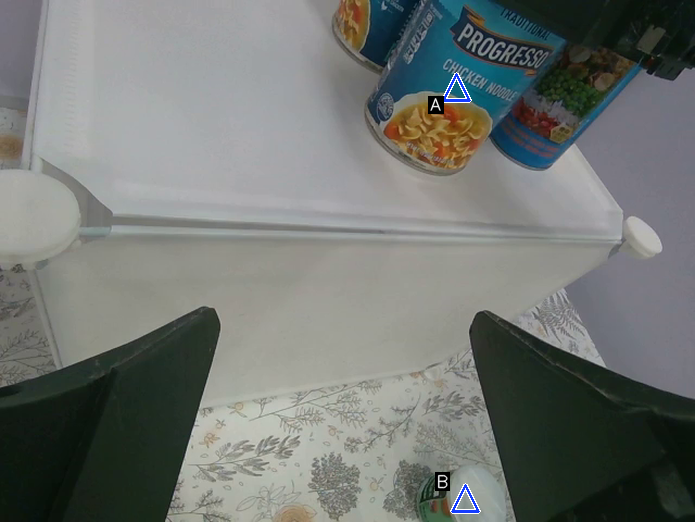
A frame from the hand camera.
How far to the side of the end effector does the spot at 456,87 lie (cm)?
6.4 to the right

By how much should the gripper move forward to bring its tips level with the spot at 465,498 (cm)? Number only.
0.9

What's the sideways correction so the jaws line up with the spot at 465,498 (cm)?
11.9 to the right

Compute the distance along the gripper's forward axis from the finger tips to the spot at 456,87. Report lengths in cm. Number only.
14.6

